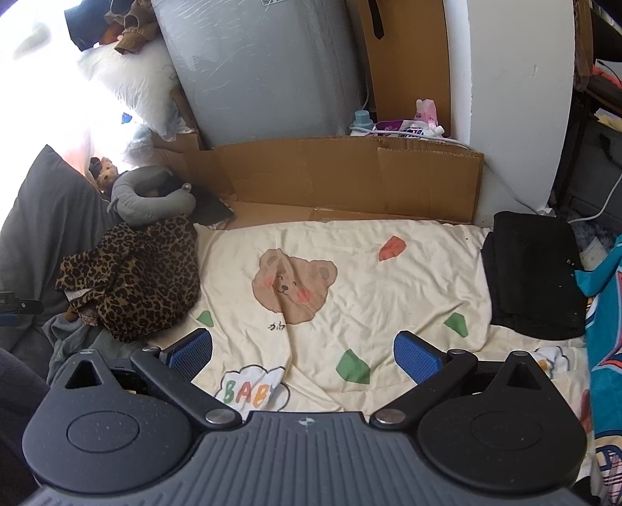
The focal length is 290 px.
Q1. Let me know the depth of the folded black garment located at x=532, y=273. Tell me briefly.
A1. 49.2 cm, roughly.

Q2. Let me know the depth of the cream blanket located at x=389, y=280. Tell me briefly.
A2. 63.6 cm, roughly.

Q3. Let me know the depth of the spot at x=312, y=51. Tell me briefly.
A3. 57.6 cm, roughly.

Q4. Let me know the depth of the spot at x=445, y=124. Tell me briefly.
A4. 81.3 cm, roughly.

Q5. Let me know the depth of the spot at x=84, y=127. Tell me briefly.
A5. 66.8 cm, roughly.

Q6. Let me know the depth of the spot at x=379, y=29. Tell me briefly.
A6. 62.4 cm, roughly.

Q7. which is deeper the spot at x=536, y=286 or the spot at x=212, y=194
Answer in a sentence.
A7. The spot at x=212, y=194 sits farther back.

